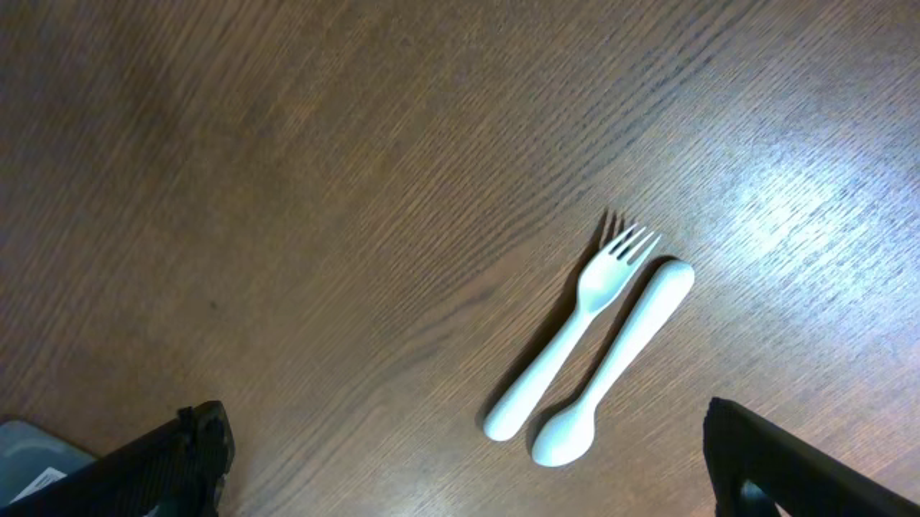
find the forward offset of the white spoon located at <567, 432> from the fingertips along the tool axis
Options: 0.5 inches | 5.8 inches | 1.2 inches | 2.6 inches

5.8 inches

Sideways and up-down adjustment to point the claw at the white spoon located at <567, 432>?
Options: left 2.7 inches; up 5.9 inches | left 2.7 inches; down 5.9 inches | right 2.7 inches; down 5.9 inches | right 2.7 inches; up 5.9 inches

right 2.7 inches; down 5.9 inches

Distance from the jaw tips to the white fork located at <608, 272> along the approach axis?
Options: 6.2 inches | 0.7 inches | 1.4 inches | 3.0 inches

6.2 inches

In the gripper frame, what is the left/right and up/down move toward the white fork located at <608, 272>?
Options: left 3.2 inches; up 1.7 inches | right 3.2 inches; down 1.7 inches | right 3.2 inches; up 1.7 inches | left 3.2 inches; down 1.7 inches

right 3.2 inches; down 1.7 inches

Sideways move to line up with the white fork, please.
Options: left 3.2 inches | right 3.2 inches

right 3.2 inches

